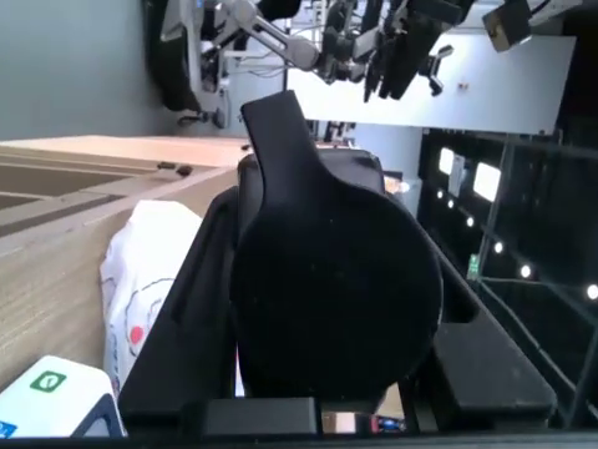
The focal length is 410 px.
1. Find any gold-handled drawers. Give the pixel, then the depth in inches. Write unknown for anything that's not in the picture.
unknown
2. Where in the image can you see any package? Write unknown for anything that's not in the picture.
column 155, row 268
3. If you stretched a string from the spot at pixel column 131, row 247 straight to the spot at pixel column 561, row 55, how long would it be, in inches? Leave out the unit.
213.1
